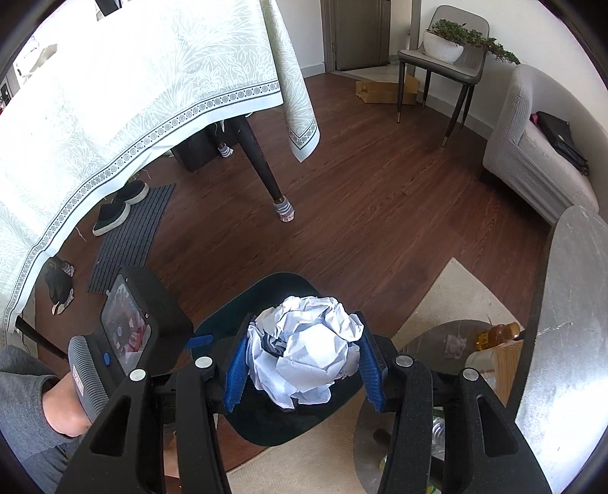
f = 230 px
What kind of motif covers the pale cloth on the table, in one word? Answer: Leaves
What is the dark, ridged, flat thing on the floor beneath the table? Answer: A floor mat
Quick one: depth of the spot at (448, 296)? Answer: 59.1 cm
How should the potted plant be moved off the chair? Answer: Hold the pot, keep it upright
